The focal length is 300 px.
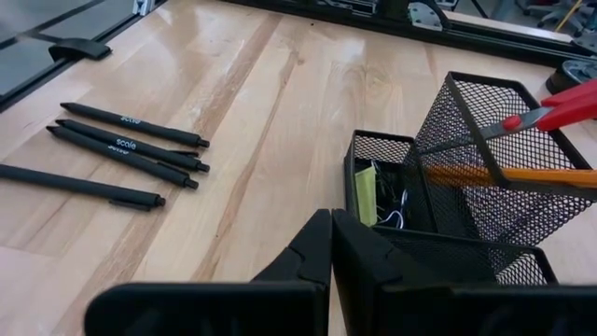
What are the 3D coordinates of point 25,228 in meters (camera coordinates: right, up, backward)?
(-0.180, -0.038, -0.195)

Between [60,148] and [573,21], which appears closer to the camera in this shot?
[60,148]

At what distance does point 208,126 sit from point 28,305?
0.178m

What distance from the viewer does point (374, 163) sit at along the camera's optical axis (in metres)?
0.263

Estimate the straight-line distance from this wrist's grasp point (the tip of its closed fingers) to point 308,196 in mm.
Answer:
135

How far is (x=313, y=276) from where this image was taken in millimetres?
60

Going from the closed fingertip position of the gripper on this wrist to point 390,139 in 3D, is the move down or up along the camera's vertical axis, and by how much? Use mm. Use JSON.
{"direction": "up", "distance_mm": 44}

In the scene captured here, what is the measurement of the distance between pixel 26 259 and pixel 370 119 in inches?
11.86

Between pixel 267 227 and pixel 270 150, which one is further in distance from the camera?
pixel 270 150

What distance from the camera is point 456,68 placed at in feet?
1.426

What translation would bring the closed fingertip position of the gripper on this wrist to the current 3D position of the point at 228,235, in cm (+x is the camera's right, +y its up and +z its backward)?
(-6.1, -2.8, -10.2)

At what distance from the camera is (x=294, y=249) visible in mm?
73

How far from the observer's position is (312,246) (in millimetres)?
74

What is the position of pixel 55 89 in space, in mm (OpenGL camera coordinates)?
(-240, 79, -293)

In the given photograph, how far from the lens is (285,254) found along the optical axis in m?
0.072

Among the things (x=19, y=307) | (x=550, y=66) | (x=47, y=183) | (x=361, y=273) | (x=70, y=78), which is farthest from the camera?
(x=550, y=66)

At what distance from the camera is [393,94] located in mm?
364

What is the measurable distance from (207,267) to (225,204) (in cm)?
5.0

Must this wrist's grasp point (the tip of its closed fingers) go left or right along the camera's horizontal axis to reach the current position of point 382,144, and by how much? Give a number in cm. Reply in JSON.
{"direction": "right", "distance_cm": 6.1}

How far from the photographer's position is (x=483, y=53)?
0.483 m

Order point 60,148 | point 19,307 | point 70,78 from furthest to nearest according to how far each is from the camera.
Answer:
point 70,78
point 60,148
point 19,307

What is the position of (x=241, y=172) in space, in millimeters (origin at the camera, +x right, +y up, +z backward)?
(-49, -2, -252)

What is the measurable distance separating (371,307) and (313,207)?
0.175 metres

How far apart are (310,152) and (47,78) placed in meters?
0.277

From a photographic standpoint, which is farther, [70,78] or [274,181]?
[70,78]

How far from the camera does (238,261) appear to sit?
199 millimetres

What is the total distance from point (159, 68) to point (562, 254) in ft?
1.384
